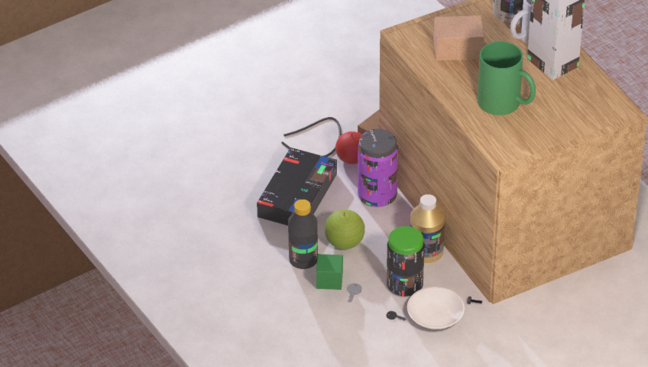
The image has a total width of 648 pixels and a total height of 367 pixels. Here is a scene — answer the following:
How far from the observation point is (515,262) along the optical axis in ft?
13.794

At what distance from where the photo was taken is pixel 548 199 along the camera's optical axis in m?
4.133

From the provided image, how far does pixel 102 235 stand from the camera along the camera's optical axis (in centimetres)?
439.3

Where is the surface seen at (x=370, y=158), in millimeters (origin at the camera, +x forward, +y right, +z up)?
(4356, 90, 47)

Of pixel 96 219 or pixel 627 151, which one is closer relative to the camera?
pixel 627 151

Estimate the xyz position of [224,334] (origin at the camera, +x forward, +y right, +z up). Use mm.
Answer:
(4201, -184, -278)

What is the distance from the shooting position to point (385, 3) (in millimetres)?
4903

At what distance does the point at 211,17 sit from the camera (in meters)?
4.872

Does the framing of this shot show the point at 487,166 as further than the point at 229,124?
No

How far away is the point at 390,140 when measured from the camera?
4368 millimetres

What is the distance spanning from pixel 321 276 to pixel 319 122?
471 millimetres

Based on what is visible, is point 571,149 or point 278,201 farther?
point 278,201

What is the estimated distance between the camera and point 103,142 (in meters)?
4.587

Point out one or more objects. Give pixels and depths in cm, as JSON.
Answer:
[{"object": "mug", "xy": [502, 79], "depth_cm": 407.1}, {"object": "jar", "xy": [377, 167], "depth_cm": 436.5}]

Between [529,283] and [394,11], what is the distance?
86.2 centimetres

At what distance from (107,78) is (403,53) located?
0.764 m

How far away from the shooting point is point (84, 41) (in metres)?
4.818

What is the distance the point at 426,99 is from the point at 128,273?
0.657 m
